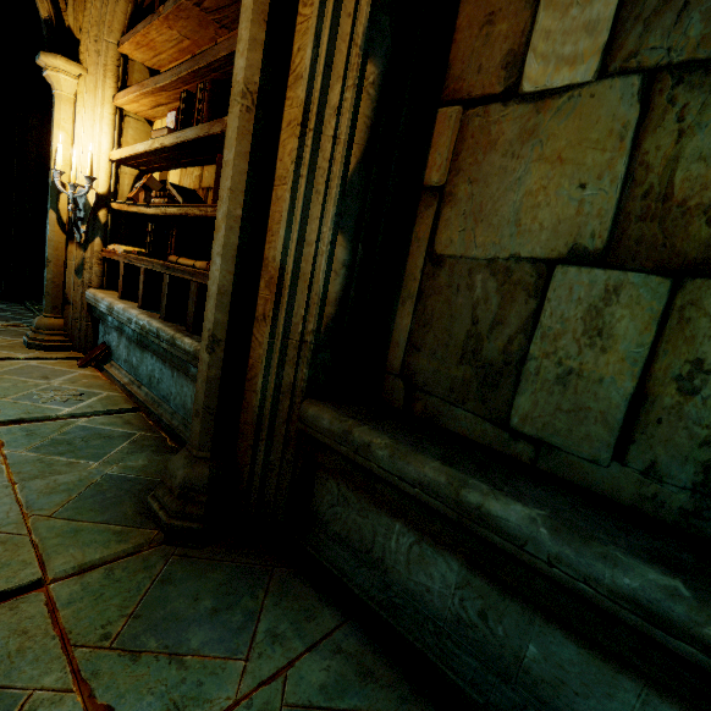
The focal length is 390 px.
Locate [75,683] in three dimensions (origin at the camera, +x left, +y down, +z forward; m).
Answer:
(0.95, 1.11, 1.34)

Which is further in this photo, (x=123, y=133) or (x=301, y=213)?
(x=123, y=133)

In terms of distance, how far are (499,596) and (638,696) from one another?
461mm

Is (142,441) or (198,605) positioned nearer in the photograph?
(198,605)

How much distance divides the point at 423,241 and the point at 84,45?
4809mm

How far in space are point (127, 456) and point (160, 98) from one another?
347 cm

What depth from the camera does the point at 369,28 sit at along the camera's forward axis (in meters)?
1.78

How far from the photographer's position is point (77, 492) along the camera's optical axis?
227cm

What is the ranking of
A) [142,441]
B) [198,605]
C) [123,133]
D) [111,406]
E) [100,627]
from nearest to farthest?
[100,627]
[198,605]
[142,441]
[111,406]
[123,133]

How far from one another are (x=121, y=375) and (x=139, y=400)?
0.70 m

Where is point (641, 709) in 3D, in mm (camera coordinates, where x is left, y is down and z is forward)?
(-892, 1099, 1210)

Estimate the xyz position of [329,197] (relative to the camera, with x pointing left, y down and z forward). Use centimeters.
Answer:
(13, -78, 191)

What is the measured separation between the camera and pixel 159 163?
13.7 feet

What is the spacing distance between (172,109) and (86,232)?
5.99ft

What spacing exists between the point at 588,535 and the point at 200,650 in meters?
1.48

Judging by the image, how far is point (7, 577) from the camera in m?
1.64

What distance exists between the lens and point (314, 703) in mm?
1411

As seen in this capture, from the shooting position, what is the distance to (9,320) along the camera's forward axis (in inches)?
227

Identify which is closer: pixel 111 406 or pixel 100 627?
pixel 100 627

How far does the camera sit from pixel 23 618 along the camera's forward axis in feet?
5.00

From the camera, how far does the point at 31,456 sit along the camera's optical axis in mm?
2591

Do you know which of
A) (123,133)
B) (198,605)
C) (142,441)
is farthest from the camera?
(123,133)

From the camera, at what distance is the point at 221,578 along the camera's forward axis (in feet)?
6.19
